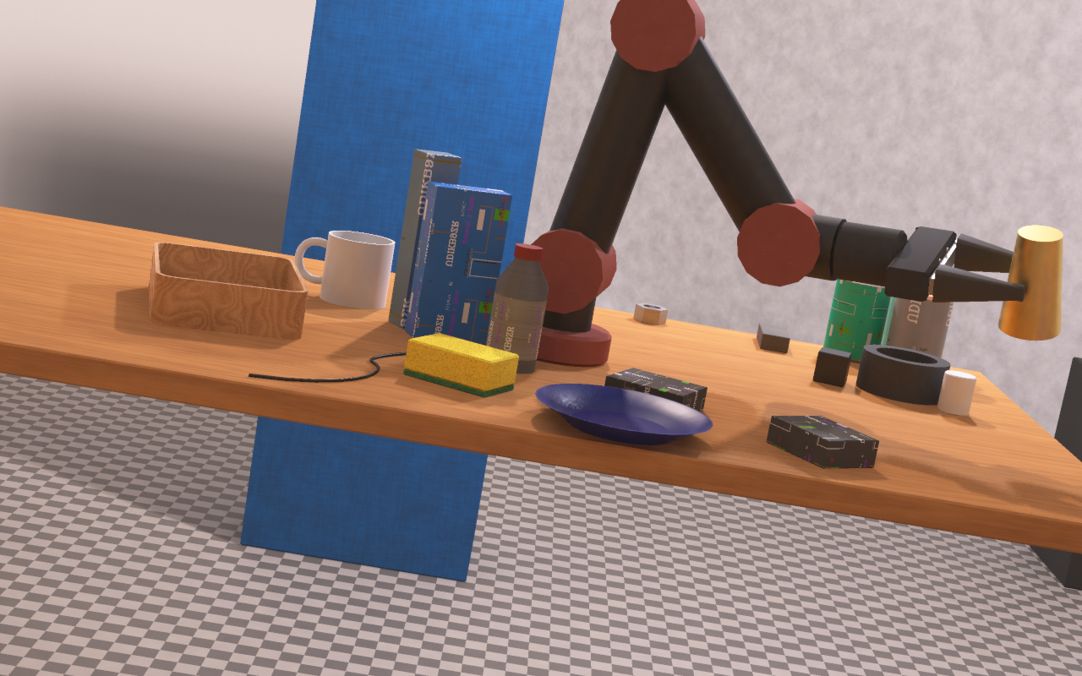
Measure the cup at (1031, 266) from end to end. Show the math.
True size ~ 12.4 cm
Edges: (1028, 340), (1034, 226)
Size in pixels = sqrt((1034 - 1028)**2 + (340 - 226)**2) = 114 px
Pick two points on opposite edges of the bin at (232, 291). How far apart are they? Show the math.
True size ~ 16.5 cm
Edges: (149, 281), (306, 301)
Size in pixels = sqrt((306 - 149)**2 + (301 - 281)**2) = 158 px
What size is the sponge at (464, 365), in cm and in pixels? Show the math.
True size ~ 11.4 cm
Edges: (406, 350), (514, 379)
Size in pixels = sqrt((514 - 406)**2 + (379 - 350)**2) = 112 px
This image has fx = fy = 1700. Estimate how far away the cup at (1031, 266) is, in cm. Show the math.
Distance = focal length * true size / size in pixels = 1700 * 12.4 / 114 = 184.9 cm
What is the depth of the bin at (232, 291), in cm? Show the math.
Distance = focal length * true size / size in pixels = 1700 * 16.5 / 158 = 177.5 cm
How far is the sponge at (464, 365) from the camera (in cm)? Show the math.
Distance = focal length * true size / size in pixels = 1700 * 11.4 / 112 = 173.0 cm
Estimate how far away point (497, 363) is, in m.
1.71
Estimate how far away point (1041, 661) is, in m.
3.62
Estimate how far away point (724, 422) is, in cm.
178.2
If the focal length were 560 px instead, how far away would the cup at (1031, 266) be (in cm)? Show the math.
Distance = focal length * true size / size in pixels = 560 * 12.4 / 114 = 60.9 cm
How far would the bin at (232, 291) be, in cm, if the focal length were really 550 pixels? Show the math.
Distance = focal length * true size / size in pixels = 550 * 16.5 / 158 = 57.4 cm
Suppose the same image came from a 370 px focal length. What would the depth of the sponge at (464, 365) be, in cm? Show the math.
Distance = focal length * true size / size in pixels = 370 * 11.4 / 112 = 37.7 cm
